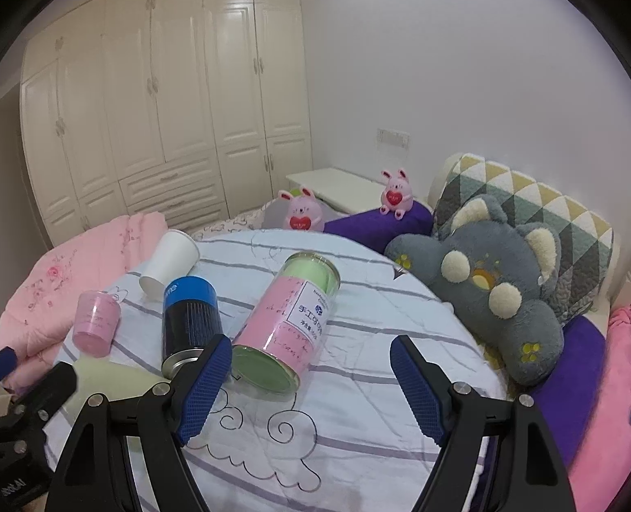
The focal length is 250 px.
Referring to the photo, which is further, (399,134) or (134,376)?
(399,134)

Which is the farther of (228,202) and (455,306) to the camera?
(228,202)

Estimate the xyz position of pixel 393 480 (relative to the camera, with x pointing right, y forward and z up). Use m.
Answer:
(0.059, 0.120, -0.160)

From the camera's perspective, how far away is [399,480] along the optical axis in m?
0.119

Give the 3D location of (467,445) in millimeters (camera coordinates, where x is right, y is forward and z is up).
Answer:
(42, 43, -49)

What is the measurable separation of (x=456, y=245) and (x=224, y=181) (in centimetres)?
168.4

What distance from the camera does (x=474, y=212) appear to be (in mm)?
638

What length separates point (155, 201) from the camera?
62.08 inches

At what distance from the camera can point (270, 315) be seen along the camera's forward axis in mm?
193

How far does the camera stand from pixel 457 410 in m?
0.059

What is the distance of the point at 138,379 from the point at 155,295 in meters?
0.177

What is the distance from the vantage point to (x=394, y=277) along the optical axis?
321 millimetres

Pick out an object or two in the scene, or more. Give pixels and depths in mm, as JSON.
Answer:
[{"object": "pink tin", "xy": [287, 315], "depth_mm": 194}]

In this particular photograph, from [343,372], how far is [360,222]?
0.612 metres

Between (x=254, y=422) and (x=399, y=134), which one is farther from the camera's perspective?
(x=399, y=134)

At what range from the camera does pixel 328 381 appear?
0.666ft

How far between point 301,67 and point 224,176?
1.100 metres

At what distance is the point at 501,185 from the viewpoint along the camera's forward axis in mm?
639
